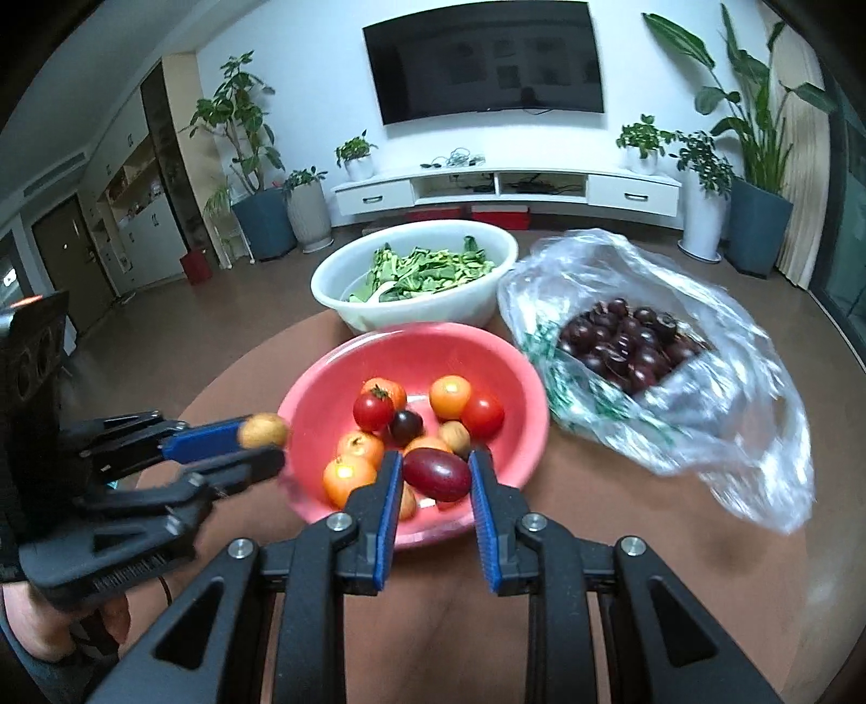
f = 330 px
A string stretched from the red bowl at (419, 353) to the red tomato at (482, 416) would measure 3.5 in.
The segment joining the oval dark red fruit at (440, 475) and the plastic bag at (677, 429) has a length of 6.8 in.
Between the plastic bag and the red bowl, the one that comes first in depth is the plastic bag.
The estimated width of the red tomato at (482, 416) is 1.2 in.
